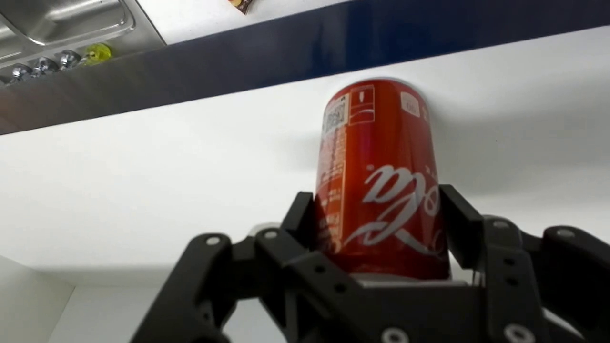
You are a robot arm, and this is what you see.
* **grip width for the red can:** 52 mm
* **lens-to-red can distance:** 145 mm
